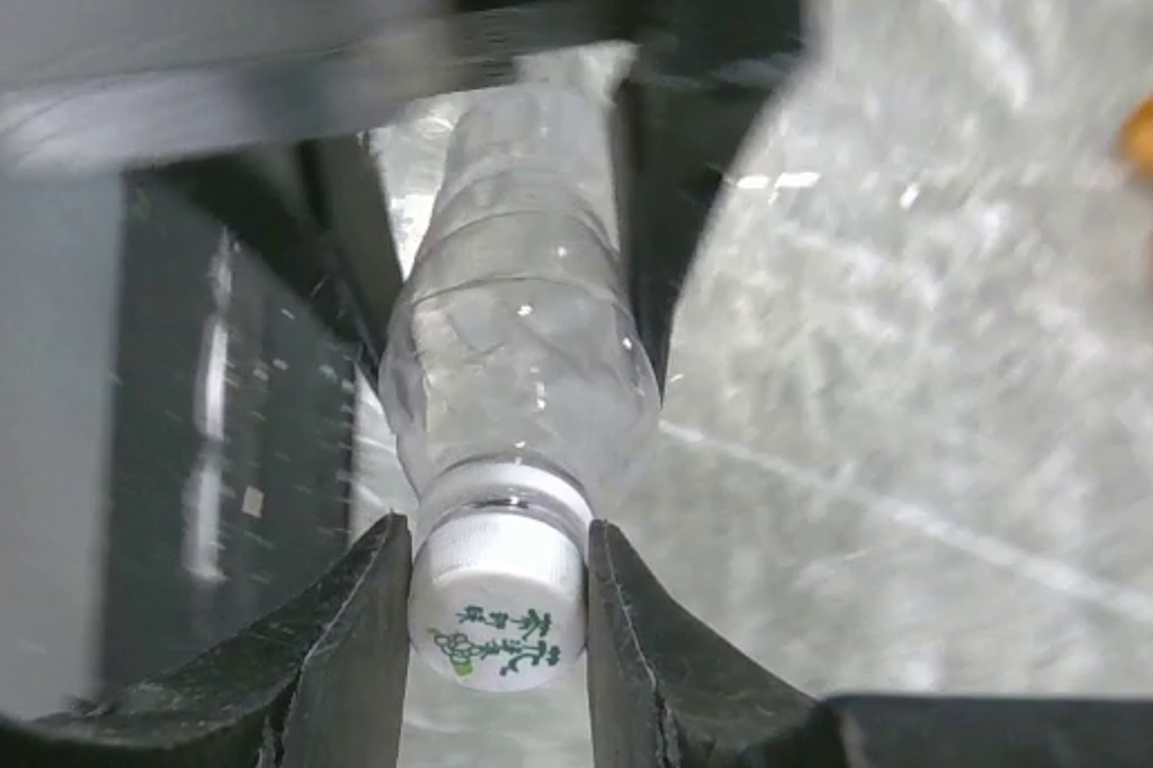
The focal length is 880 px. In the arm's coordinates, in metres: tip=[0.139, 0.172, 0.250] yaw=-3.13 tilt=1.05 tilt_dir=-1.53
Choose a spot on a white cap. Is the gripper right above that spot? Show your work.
White cap: pixel (495, 592)
Spot straight below the gripper: (497, 545)
Gap right in the image ≈ 0.001 m
Gap up in the image ≈ -0.007 m
Image right, in the arm's axes = (cos(yaw), sin(yaw)) = (cos(-3.13), sin(-3.13)) = (-1.000, -0.012)
Image up, in the arm's axes = (-sin(yaw), cos(yaw)) = (0.012, -1.000)
Move = gap right × image right + gap up × image up = 0.001 × (-1.000, -0.012) + (-0.007) × (0.012, -1.000) = (-0.001, 0.007) m
New position = tip + move = (0.139, 0.172) + (-0.001, 0.007) = (0.138, 0.179) m
Distance to move = √((-0.001)² + 0.007²) = 0.007 m
Lined up (within 0.02 m)? 0.007 < 0.02, so yes
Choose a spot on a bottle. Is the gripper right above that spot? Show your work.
Bottle: pixel (520, 397)
Spot straight below the gripper: (497, 545)
Gap right in the image ≈ 0.003 m
Gap up in the image ≈ 0.027 m
Image right, in the arm's axes = (cos(yaw), sin(yaw)) = (cos(-3.13), sin(-3.13)) = (-1.000, -0.012)
Image up, in the arm's axes = (-sin(yaw), cos(yaw)) = (0.012, -1.000)
Move = gap right × image right + gap up × image up = 0.003 × (-1.000, -0.012) + 0.027 × (0.012, -1.000) = (-0.003, -0.027) m
New position = tip + move = (0.139, 0.172) + (-0.003, -0.027) = (0.136, 0.145) m
Distance to move = √((-0.003)² + (-0.027)²) = 0.027 m
Lined up (within 0.02 m)? 0.027 ≥ 0.02, so no
